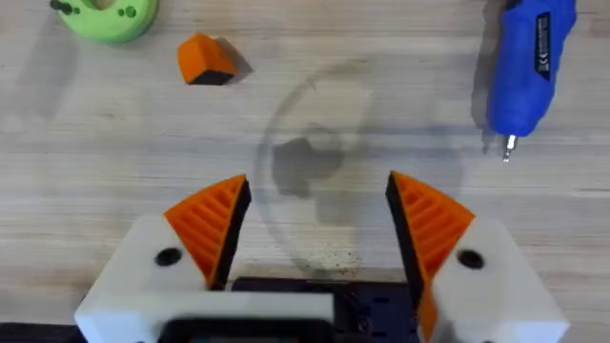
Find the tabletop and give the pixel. (87, 181)
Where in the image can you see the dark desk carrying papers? I'd need a view that shows the dark desk carrying papers, and this one doesn't.
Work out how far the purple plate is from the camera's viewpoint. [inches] No purple plate in view, so I can't say.
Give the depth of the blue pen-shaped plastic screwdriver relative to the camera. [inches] 11 inches
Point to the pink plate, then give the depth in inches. No pink plate in view, so I can't say.
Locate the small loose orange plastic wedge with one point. (205, 59)
